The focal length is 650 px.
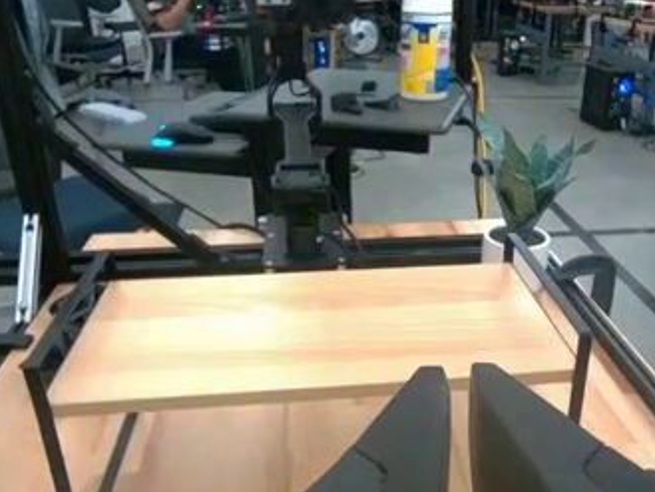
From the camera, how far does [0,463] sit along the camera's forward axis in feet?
2.075

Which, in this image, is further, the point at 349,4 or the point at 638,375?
the point at 349,4

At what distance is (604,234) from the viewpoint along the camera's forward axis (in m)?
3.031

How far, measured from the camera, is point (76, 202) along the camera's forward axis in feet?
3.688

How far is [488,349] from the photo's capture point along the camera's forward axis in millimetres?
513

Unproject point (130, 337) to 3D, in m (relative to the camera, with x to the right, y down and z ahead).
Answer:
(-0.161, 0.077, 0.552)

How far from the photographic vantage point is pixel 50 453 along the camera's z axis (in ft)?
1.591

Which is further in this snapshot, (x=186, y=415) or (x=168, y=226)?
(x=168, y=226)

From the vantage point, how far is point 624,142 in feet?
14.904

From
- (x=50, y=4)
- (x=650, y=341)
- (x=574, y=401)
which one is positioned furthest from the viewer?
(x=50, y=4)

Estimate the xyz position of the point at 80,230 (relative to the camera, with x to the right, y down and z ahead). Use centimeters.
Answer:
(-40.0, -2.4, 111.2)

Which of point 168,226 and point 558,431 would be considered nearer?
point 558,431

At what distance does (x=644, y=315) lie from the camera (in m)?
2.344

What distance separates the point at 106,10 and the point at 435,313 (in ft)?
17.104

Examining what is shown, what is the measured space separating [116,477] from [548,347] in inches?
16.01

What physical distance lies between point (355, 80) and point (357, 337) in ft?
3.634

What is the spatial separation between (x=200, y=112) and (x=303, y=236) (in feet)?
2.186

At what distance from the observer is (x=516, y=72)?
18.291 ft

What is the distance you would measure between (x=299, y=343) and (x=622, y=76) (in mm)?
4672

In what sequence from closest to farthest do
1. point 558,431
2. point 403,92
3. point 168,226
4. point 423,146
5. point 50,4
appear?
point 558,431, point 168,226, point 423,146, point 403,92, point 50,4

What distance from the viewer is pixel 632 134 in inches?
183.41

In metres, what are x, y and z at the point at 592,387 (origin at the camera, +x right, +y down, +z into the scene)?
(0.295, 0.158, 0.686)

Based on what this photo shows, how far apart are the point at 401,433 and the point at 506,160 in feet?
2.616
